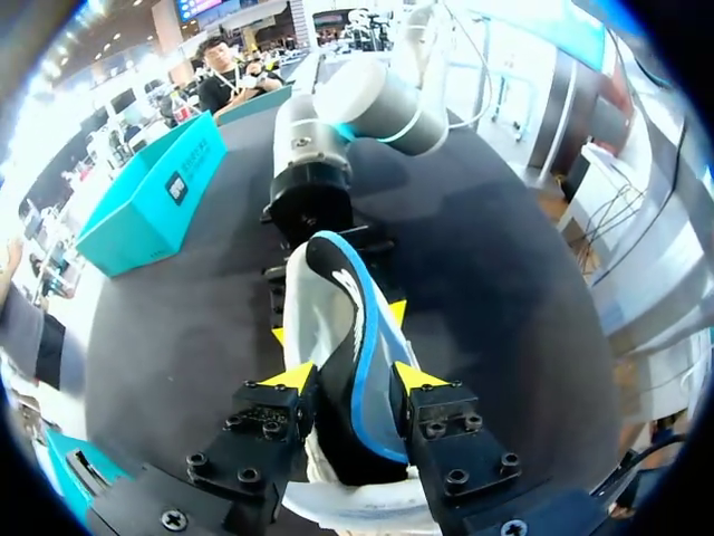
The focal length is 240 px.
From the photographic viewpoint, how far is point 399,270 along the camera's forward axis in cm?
27.2

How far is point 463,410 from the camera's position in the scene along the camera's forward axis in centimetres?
7.0

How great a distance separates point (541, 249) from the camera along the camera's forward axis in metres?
0.265

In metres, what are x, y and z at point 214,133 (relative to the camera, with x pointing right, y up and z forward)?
(-0.358, 0.355, 0.444)

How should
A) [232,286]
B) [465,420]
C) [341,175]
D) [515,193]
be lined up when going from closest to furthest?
1. [465,420]
2. [341,175]
3. [232,286]
4. [515,193]

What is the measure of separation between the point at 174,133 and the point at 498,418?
866 millimetres

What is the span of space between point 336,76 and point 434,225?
243 millimetres

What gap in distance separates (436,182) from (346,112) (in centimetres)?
18.9

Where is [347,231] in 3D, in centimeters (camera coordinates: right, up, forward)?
(-0.7, 3.9, 21.8)

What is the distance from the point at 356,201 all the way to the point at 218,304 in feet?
0.800

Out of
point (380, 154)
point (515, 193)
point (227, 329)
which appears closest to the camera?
point (227, 329)

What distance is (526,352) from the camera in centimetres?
20.1

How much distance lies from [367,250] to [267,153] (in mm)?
416

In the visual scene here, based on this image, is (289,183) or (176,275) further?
(176,275)

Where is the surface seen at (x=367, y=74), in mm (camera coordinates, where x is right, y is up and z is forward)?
(14, 223, 195)

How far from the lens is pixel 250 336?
24.6cm

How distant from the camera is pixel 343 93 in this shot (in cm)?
22.3

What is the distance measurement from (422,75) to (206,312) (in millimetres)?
449

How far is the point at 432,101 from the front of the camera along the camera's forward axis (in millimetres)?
250

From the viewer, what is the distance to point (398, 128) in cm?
25.7

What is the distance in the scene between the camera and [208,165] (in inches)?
16.88

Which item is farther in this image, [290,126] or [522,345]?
[290,126]

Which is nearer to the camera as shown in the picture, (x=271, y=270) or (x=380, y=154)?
(x=271, y=270)
